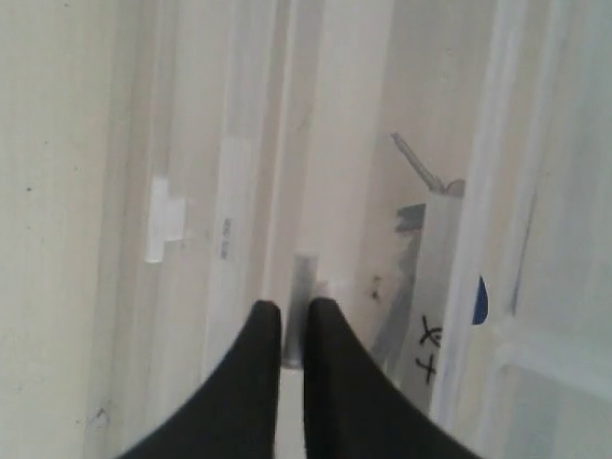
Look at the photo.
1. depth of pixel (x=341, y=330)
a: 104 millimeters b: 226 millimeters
a
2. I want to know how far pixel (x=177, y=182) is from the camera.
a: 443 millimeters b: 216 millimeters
b
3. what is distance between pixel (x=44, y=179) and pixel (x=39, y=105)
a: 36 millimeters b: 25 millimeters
b
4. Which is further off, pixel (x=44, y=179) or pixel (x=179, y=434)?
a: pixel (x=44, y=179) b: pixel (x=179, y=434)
a
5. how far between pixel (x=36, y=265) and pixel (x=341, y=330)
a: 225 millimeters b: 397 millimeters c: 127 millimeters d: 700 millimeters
c
